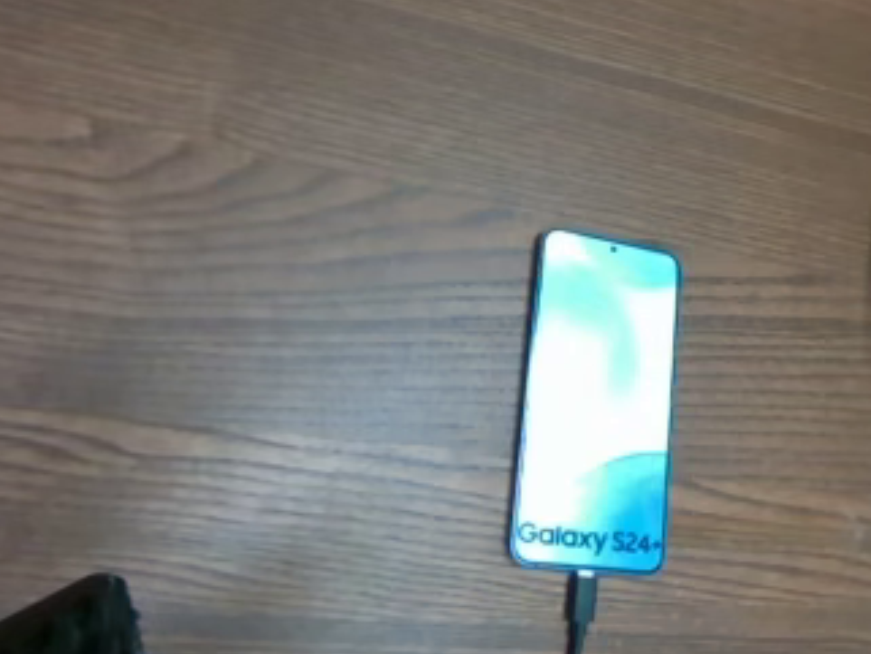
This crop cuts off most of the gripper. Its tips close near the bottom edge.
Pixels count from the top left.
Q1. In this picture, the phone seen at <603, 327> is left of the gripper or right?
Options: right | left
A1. right

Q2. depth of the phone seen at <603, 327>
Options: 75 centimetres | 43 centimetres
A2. 43 centimetres

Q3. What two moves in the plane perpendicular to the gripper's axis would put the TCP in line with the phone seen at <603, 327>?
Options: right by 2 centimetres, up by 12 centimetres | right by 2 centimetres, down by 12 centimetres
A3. right by 2 centimetres, down by 12 centimetres

